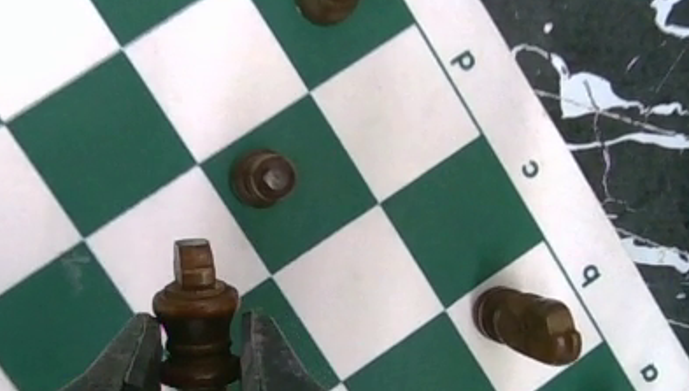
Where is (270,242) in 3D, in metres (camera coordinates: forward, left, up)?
(0.211, 0.021, -0.013)

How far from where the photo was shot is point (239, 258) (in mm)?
208

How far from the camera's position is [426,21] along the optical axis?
22.4 cm

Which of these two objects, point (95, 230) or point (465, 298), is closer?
point (95, 230)

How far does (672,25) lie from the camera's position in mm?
248

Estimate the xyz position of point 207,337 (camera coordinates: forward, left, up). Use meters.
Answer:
(0.136, 0.025, -0.026)

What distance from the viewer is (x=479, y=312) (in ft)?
0.740

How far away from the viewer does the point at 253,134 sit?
21.0 centimetres

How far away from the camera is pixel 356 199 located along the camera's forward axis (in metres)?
0.218

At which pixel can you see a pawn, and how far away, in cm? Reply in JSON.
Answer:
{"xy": [263, 177], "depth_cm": 18.5}

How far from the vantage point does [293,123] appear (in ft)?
0.698

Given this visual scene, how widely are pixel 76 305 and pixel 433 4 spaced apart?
13.0 cm

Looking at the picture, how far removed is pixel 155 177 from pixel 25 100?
39 millimetres

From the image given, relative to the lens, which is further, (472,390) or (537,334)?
(472,390)

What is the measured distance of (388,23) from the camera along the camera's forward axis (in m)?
0.220

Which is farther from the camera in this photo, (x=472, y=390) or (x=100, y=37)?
(x=472, y=390)

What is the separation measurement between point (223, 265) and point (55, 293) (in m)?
0.046

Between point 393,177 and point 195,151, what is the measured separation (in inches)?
2.24
